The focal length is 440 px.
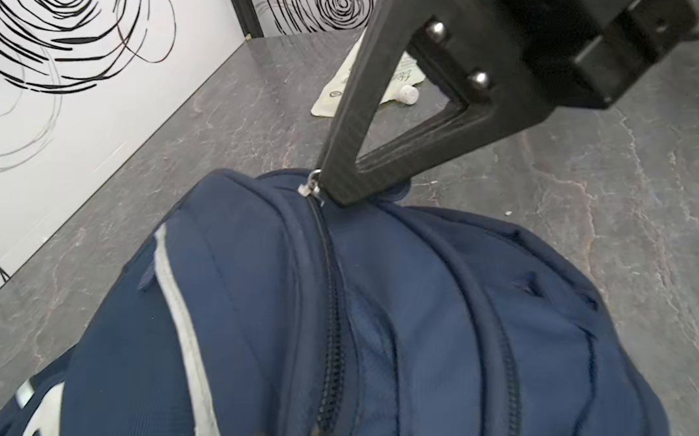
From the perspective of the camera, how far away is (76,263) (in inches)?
19.82

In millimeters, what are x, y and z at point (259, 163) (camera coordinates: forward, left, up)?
(551, 119, 66)

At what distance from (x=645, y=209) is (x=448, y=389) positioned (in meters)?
0.331

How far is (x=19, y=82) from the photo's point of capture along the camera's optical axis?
0.537 meters

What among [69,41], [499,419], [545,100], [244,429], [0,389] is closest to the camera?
[244,429]

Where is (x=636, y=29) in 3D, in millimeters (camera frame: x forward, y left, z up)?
(126, -74, 47)

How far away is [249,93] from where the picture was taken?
693mm

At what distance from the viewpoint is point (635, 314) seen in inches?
12.85

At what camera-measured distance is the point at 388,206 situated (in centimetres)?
18.2

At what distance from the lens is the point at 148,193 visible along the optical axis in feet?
1.862

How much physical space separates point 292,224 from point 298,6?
2.643 feet

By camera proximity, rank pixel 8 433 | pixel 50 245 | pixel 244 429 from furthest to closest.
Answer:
pixel 50 245 → pixel 8 433 → pixel 244 429

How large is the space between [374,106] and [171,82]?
0.704 m

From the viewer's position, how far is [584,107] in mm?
144

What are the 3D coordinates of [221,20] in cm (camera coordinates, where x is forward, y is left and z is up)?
(83.4, 25.8, 36.8)

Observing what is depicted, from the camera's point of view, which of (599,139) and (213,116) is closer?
(599,139)

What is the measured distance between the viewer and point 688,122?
0.431 meters

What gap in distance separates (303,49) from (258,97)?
0.433ft

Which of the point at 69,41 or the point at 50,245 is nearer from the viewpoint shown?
the point at 50,245

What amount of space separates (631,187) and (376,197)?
0.307 meters

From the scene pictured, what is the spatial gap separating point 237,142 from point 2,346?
0.360m

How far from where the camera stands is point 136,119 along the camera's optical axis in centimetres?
69.5
